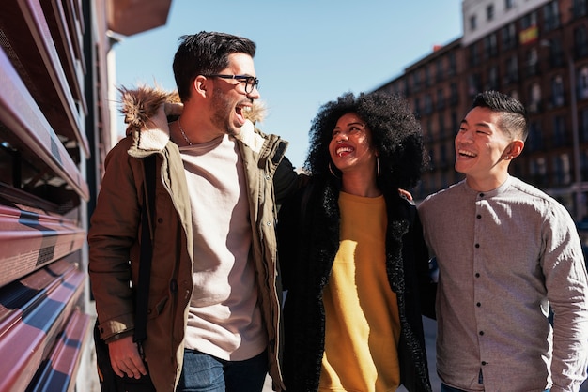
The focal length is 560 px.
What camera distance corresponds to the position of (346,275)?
245 centimetres

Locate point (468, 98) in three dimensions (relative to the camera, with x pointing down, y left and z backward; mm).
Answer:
(-8399, -14909, -47875)

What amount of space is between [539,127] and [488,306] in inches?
1639

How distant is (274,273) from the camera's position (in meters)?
2.20

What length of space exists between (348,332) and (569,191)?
39.4 metres

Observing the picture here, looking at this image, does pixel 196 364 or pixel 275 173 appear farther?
pixel 275 173

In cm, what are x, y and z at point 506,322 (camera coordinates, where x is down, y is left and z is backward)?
(53, -89, -233)

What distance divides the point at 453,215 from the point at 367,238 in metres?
0.41

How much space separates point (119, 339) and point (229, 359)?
428mm

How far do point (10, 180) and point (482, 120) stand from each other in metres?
2.11

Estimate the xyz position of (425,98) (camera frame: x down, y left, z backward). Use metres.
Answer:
(-9.63, -12.95, -54.91)

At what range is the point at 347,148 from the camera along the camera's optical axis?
2.62 m

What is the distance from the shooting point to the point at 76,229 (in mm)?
3428

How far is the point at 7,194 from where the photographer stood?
198 centimetres

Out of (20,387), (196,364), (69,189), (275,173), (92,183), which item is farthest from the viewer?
(92,183)

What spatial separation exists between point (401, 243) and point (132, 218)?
1.15 meters

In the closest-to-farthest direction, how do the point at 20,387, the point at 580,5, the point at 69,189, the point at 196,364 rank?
the point at 20,387 < the point at 196,364 < the point at 69,189 < the point at 580,5

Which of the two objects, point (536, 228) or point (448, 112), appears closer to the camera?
point (536, 228)

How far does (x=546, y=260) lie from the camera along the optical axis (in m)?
2.26

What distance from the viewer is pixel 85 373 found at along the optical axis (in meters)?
3.77

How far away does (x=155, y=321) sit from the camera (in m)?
2.02

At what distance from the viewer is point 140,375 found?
201 cm

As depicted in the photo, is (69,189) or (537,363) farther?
(69,189)
